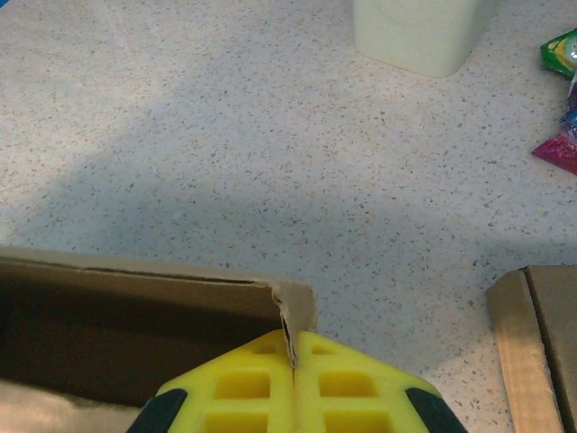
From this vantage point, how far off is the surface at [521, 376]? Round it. Maybe 20 cm.
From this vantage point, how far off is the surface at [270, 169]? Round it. Maybe 33 cm.
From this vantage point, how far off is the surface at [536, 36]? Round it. Maybe 36 cm.
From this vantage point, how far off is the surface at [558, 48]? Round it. Maybe 32 cm.
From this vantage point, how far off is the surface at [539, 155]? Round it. Maybe 29 cm.
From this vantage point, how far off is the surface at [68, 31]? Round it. Maybe 48 cm.
